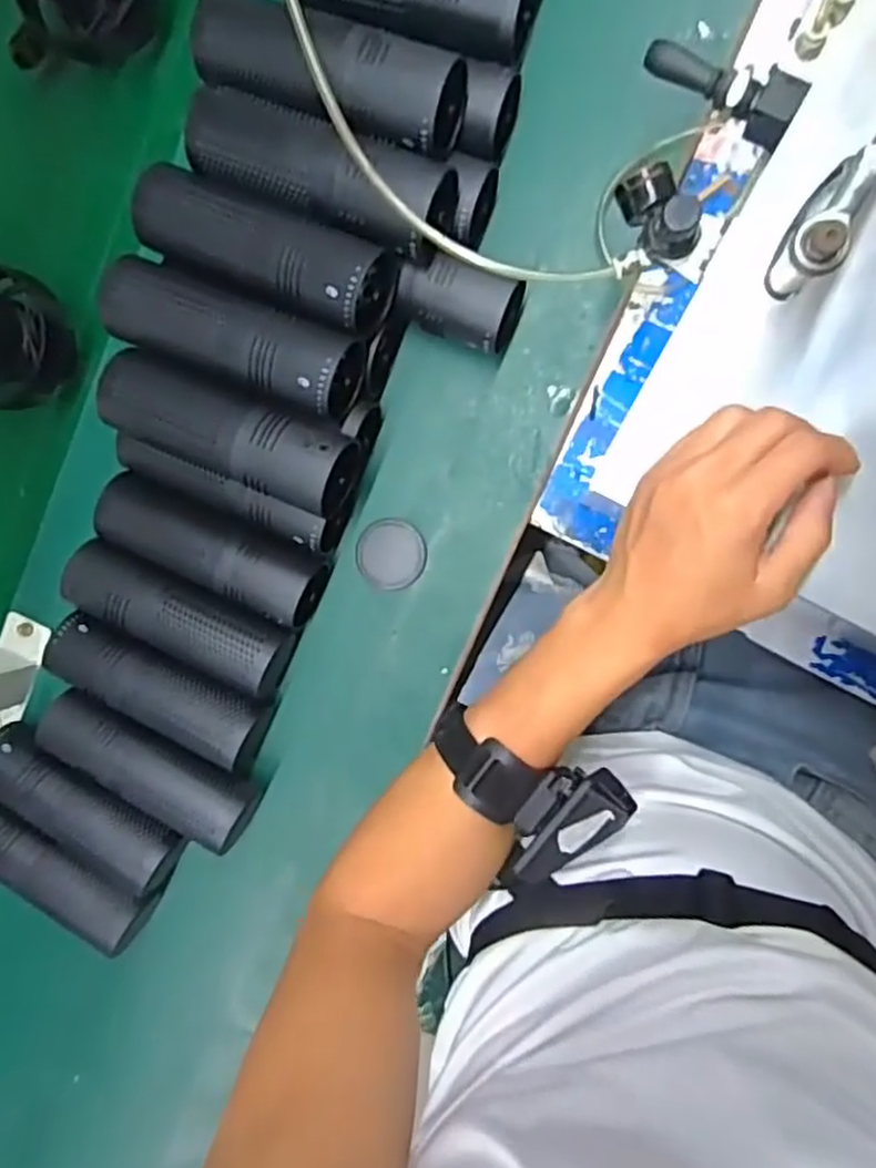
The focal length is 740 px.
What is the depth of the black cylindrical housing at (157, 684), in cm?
55.7
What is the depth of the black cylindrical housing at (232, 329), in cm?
47.1
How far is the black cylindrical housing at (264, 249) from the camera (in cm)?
46.4
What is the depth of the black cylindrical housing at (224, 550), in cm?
53.1
